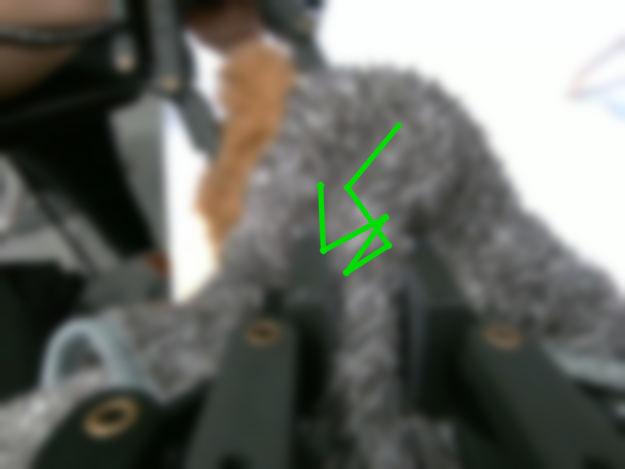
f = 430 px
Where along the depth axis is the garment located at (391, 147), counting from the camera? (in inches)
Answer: About 4.7 inches.
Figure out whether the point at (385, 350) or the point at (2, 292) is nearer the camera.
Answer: It's the point at (385, 350).
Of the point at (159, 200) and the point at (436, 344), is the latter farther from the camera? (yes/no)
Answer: No.
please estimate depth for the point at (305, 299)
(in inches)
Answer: The depth is 3.0 inches.
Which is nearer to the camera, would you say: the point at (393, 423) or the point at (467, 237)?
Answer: The point at (393, 423), it seems.
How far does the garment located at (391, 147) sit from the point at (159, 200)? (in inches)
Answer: Somewhere around 49.3 inches.
